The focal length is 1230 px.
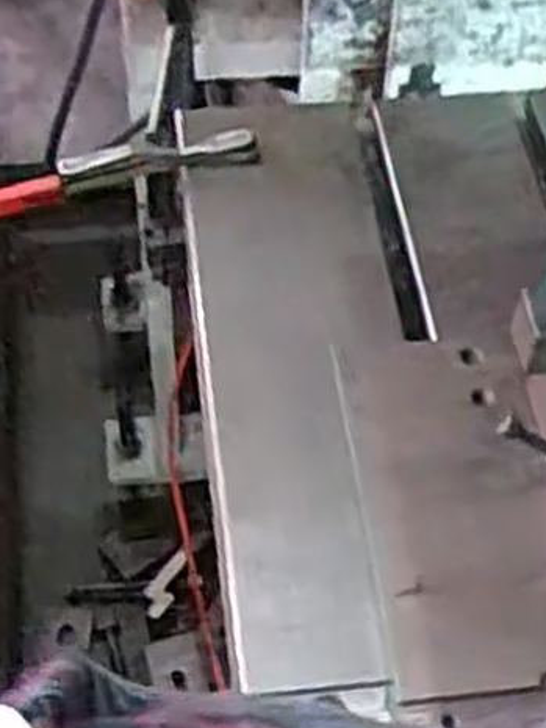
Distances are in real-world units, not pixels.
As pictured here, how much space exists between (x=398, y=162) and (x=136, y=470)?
827 mm

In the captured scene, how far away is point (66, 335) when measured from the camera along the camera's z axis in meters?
1.96

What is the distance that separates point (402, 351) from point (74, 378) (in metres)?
1.11

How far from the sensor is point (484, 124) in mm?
1164

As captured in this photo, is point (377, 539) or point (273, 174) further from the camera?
point (273, 174)

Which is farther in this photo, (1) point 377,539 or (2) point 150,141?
(2) point 150,141

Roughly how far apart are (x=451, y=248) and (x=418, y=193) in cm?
6.6

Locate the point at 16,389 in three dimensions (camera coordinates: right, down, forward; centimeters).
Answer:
(-40.9, 4.1, 196.8)

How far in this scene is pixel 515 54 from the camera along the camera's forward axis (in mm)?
1180

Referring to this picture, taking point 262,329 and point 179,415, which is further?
point 179,415

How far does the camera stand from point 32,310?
194.3 cm

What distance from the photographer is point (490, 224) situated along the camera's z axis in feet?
3.49

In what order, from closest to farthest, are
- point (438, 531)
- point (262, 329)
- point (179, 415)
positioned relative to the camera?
1. point (438, 531)
2. point (262, 329)
3. point (179, 415)

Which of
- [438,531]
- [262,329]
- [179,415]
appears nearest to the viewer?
[438,531]

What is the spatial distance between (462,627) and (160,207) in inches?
19.22

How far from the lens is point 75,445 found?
1.95m

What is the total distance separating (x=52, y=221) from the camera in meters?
2.35

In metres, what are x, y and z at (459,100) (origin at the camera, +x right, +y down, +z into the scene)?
(0.176, -0.246, 1.178)

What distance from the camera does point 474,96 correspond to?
3.926 ft

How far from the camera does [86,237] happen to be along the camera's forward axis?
235.8 cm

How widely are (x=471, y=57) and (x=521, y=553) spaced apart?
0.56 metres

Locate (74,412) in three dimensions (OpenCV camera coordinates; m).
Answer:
(-0.316, 0.078, 1.959)

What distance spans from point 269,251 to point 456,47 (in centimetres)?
29.0
